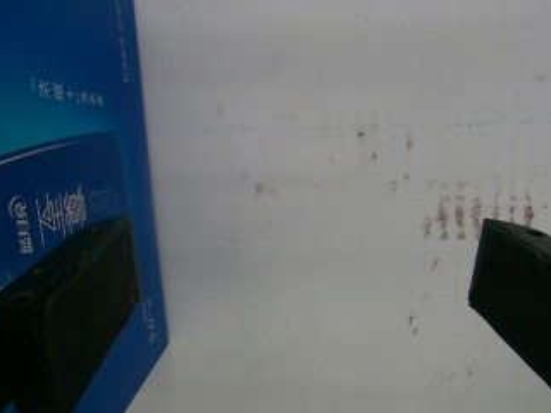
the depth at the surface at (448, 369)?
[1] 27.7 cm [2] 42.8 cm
[1] 27.7 cm
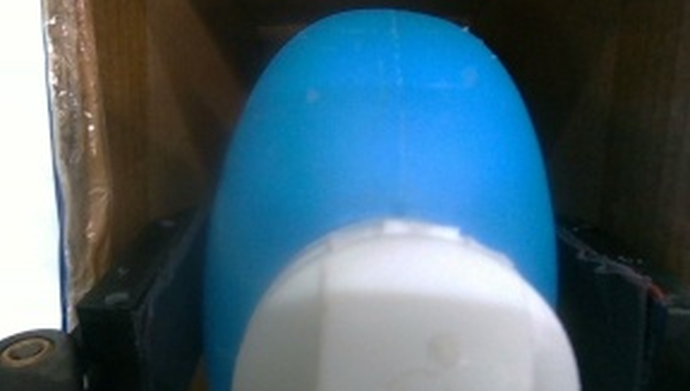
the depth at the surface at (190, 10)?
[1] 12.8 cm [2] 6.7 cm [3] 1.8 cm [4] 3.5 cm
[1] 12.8 cm
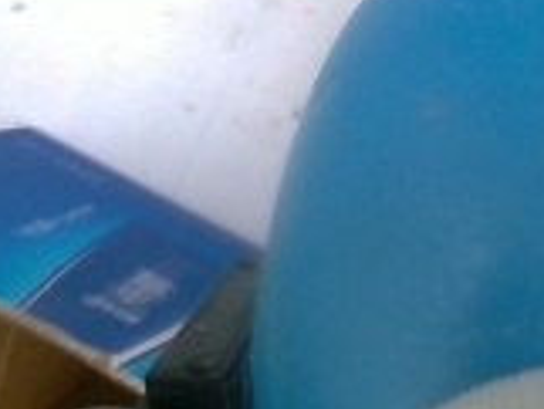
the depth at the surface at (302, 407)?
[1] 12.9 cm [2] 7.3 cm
[2] 7.3 cm
